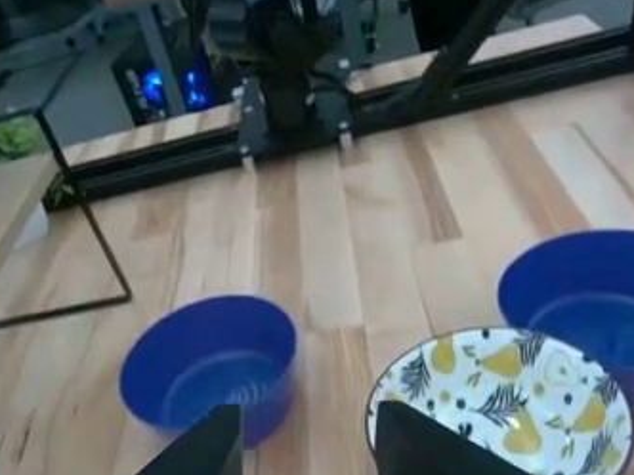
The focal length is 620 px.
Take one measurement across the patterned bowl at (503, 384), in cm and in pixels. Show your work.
True span ≈ 12.0 cm
Edges: (386, 371), (633, 436)
Apparent span = sqrt((633 - 386)^2 + (436 - 371)^2) = 255 px
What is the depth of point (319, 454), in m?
0.382
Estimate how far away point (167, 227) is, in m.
0.646
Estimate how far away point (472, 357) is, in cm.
34.9
